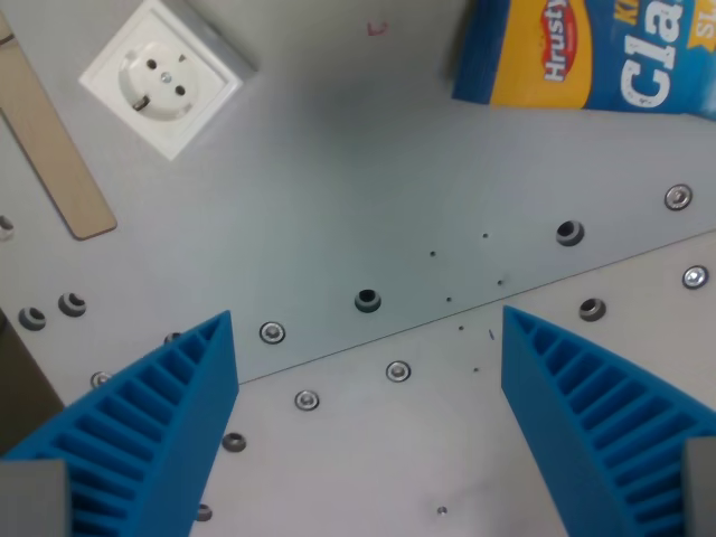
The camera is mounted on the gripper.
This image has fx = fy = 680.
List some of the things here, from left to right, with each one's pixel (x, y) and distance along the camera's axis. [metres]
1. wooden strip: [37, 128], 0.405 m
2. white power socket: [165, 73], 0.361 m
3. blue yellow snack bag: [656, 56], 0.371 m

